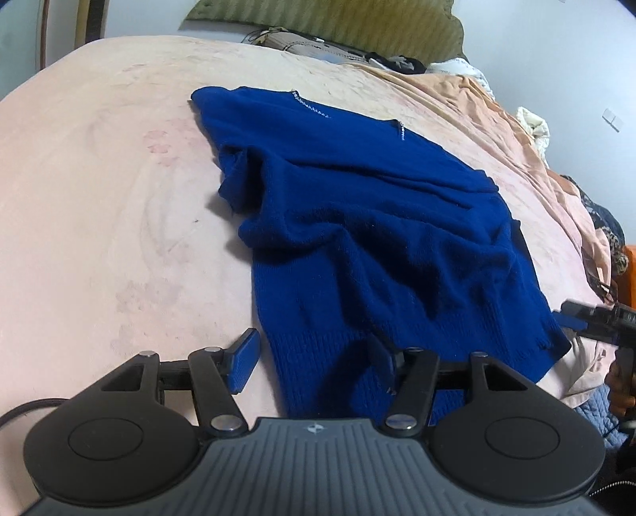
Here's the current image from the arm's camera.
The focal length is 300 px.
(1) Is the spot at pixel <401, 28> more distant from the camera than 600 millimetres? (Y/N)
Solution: Y
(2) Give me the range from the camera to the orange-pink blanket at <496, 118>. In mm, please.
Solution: about 800 millimetres
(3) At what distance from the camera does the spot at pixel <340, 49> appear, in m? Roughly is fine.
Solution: about 1.29 metres
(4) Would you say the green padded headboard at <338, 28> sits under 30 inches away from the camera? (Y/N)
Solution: N
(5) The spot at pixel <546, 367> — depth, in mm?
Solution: about 195 millimetres
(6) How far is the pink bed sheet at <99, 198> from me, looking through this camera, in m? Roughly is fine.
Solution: about 0.18 metres
